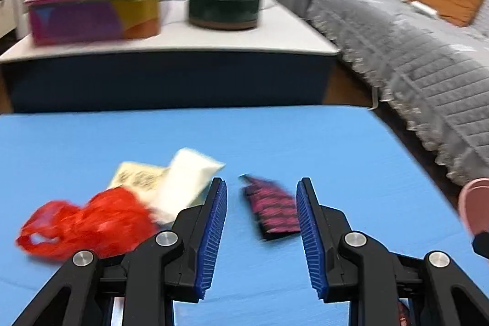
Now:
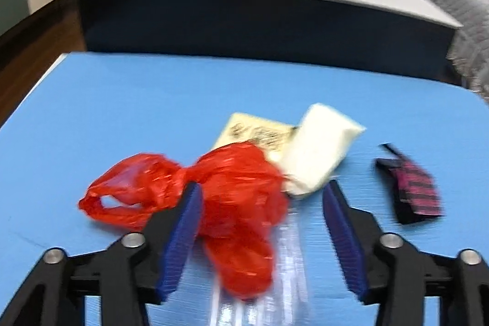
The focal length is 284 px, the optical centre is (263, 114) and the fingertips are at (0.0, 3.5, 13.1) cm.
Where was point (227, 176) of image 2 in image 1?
[100, 213]
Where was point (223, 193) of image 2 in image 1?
[96, 226]
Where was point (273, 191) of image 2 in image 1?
[137, 222]
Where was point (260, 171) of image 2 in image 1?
[124, 208]
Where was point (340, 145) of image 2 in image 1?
[199, 181]
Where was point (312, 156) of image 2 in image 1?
[176, 192]
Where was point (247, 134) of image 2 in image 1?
[131, 179]
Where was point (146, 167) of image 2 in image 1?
[56, 210]
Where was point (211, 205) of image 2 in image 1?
[88, 235]
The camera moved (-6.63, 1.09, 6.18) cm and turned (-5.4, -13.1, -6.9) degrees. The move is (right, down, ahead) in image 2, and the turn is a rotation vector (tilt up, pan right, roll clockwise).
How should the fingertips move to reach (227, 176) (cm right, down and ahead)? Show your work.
Match in image 1: (100, 213)
Lens distortion: too large to triangulate
Depth ~ 15.5 cm
Right of the camera = (x - centre x) * depth / focal length = (227 - 263) * 15.5 / 284 = -2.0 cm
Down from the camera = (y - centre y) * depth / focal length = (176 - 114) * 15.5 / 284 = 3.4 cm
From the fingertips = (right, down, depth) - fingertips = (-2.0, 3.4, 15.5) - (0.0, 3.5, 13.1) = (-2.0, -0.1, 2.4) cm
If I closed now, would that point be between the fingertips? no
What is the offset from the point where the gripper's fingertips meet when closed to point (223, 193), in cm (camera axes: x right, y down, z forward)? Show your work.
Match in image 1: (96, 226)
Lens distortion: too large to triangulate
Depth ~ 14.5 cm
Right of the camera = (x - centre x) * depth / focal length = (223 - 263) * 14.5 / 284 = -2.0 cm
Down from the camera = (y - centre y) * depth / focal length = (193 - 114) * 14.5 / 284 = 4.0 cm
From the fingertips = (right, down, depth) - fingertips = (-2.0, 4.0, 14.5) - (0.0, 3.5, 13.1) = (-2.0, 0.5, 1.4) cm
If I closed now, would that point be between the fingertips? maybe
